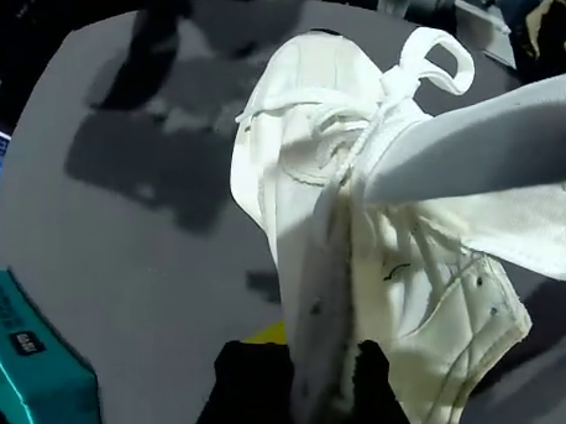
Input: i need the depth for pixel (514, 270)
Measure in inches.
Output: 7.6 in.
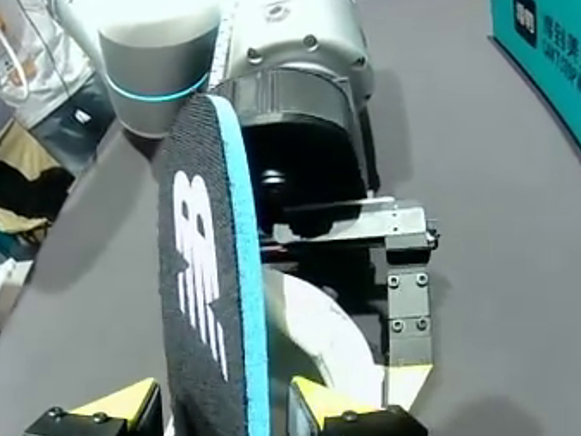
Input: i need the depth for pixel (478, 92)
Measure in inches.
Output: 13.5 in.
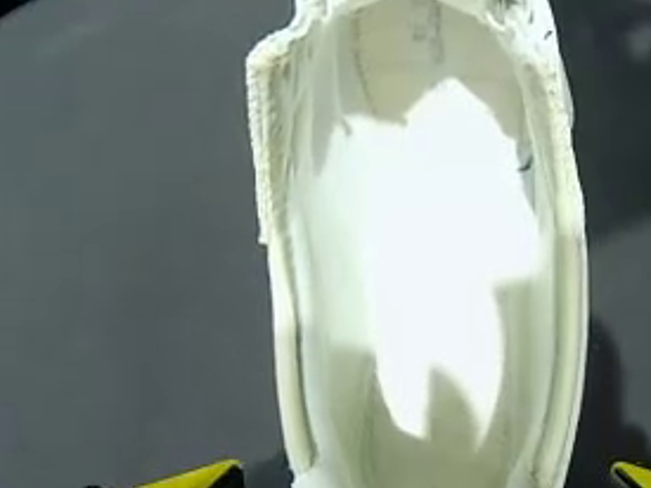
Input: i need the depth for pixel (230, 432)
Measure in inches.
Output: 8.2 in.
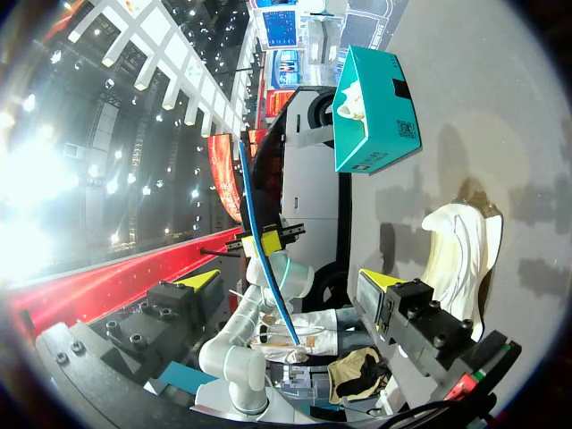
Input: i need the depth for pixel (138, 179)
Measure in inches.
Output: 164.9 in.
